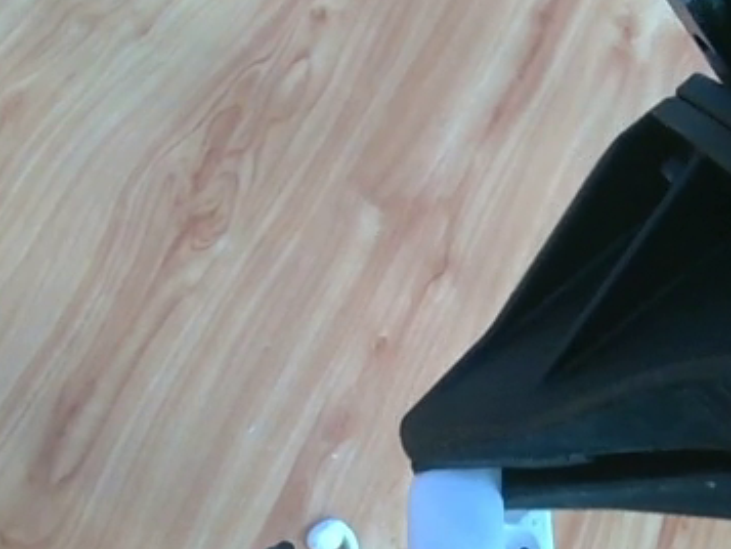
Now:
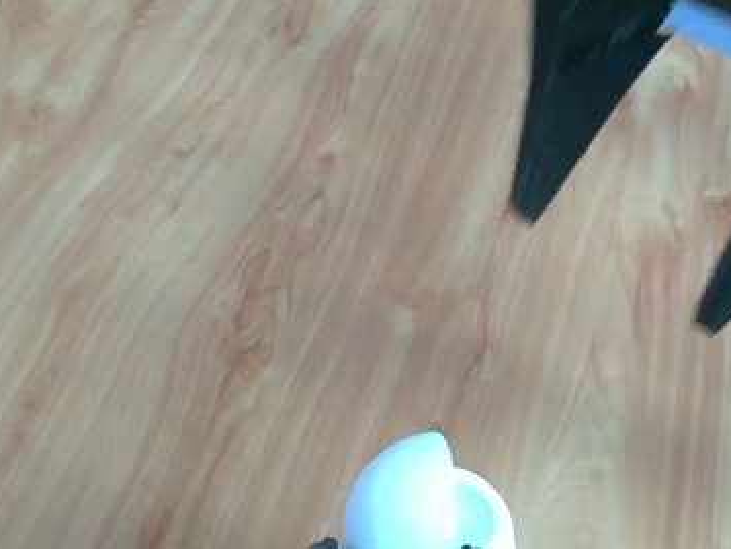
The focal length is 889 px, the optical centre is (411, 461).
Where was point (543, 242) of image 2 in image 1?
[521, 168]
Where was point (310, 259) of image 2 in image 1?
[283, 127]
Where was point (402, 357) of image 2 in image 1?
[361, 259]
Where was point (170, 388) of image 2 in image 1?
[112, 242]
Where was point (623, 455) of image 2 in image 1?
hidden
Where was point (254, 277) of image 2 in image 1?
[221, 134]
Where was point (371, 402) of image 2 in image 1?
[322, 302]
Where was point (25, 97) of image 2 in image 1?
out of view
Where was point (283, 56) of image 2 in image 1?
out of view
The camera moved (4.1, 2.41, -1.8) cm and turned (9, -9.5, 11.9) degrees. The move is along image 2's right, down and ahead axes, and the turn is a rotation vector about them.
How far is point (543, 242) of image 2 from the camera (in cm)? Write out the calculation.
In image 1: (521, 168)
Lens distortion: small
Without the rotation = (521, 168) rotated by (-9, 9.5, -11.9) degrees = (618, 278)
Disparity in x = 618 - 543 = 75 px
Pixels from centre = 618 - 411 = 207 px
Depth = (focal length · move right - pixels from centre · move ahead) / disparity = (889 · 4.1 - 207 · (-1.8)) / 75 = (3644.9 - (-372.6)) / 75 = 4017.5 / 75 = 53.6 cm
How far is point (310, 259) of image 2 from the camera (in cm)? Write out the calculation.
In image 1: (283, 127)
Lens distortion: small
Without the rotation = (283, 127) rotated by (-9, 9.5, -11.9) degrees = (385, 298)
Disparity in x = 385 - 310 = 75 px
Pixels from centre = 385 - 411 = -26 px
Depth = (focal length · move right - pixels from centre · move ahead) / disparity = (889 · 4.1 - (-26) · (-1.8)) / 75 = (3644.9 - 46.8) / 75 = 3598.1 / 75 = 48.0 cm
